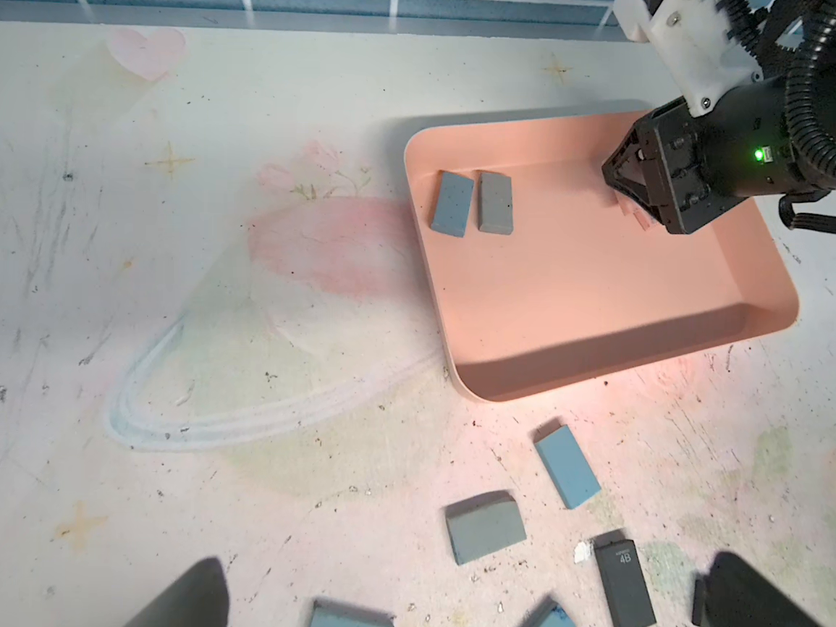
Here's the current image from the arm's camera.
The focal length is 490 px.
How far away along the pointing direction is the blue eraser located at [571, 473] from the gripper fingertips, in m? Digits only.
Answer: 0.168
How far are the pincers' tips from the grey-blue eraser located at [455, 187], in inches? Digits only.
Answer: 11.9
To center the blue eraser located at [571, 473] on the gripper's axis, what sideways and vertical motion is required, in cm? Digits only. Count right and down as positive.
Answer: [+6.8, +15.6]
